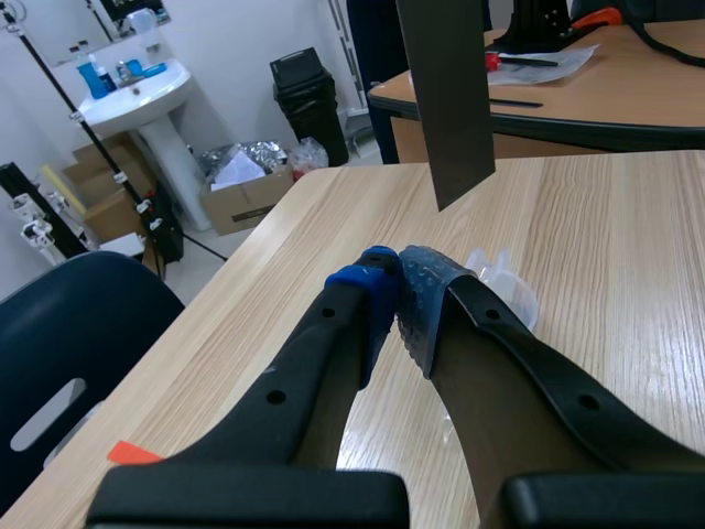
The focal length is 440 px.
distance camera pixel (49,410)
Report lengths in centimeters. 63.2
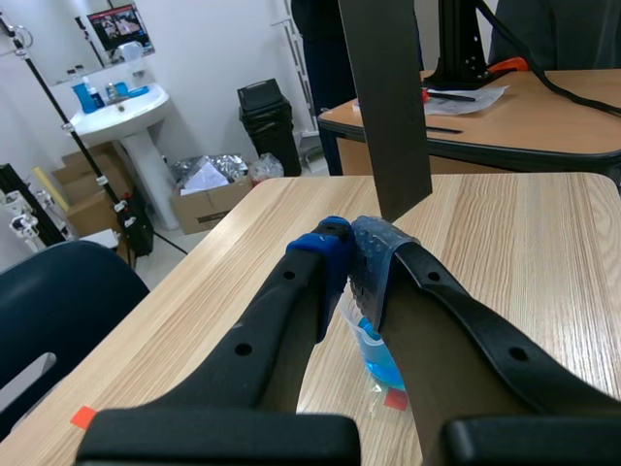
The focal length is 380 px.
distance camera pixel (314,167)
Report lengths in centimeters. 258.5
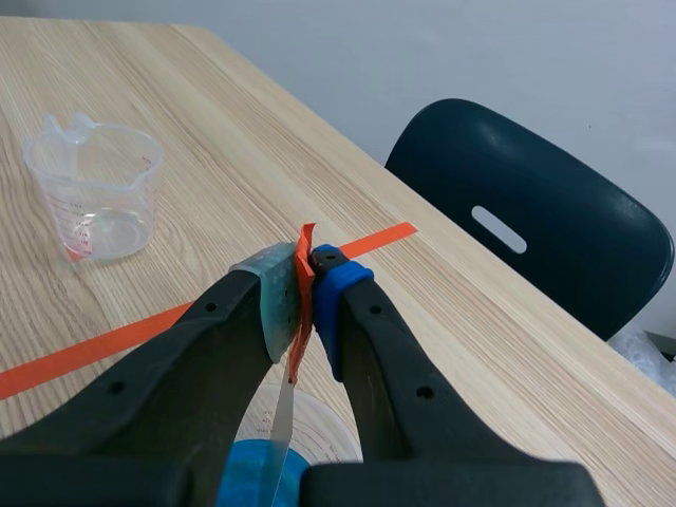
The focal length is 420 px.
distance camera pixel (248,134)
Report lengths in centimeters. 56.1
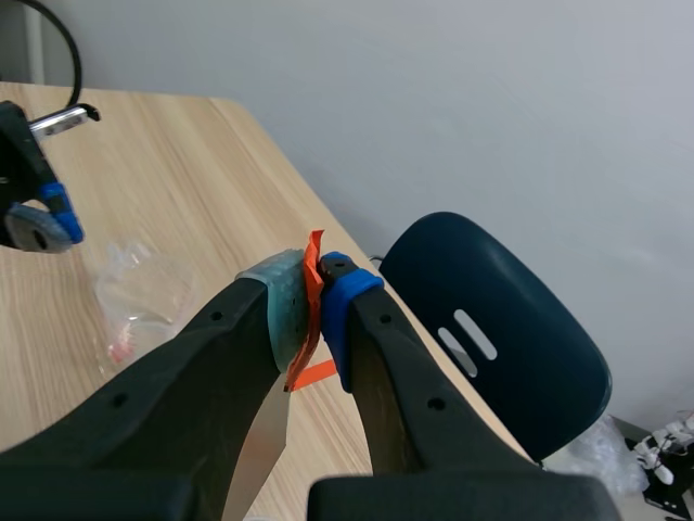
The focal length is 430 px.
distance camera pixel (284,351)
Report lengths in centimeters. 11.1
